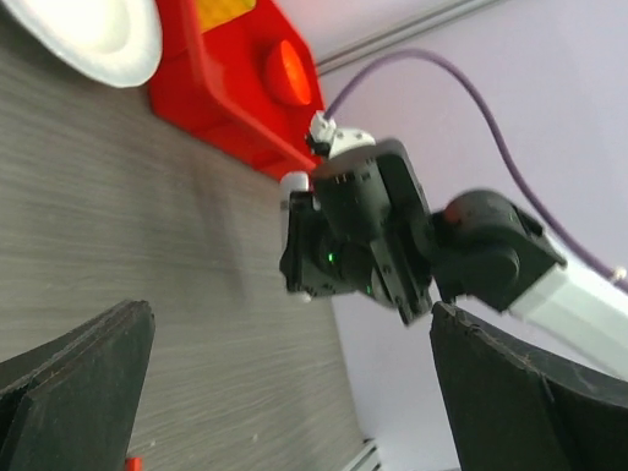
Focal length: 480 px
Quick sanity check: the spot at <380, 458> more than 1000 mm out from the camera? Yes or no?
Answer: no
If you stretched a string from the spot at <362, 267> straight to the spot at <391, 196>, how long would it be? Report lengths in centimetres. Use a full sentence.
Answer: The Euclidean distance from the spot at <362, 267> to the spot at <391, 196> measures 6.0 cm.
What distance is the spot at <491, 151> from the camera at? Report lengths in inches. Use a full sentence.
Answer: The estimated depth of the spot at <491, 151> from the camera is 33.0 in.
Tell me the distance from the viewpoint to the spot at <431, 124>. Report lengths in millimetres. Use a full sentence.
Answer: The spot at <431, 124> is at a depth of 885 mm.
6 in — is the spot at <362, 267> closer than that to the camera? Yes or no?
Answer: no
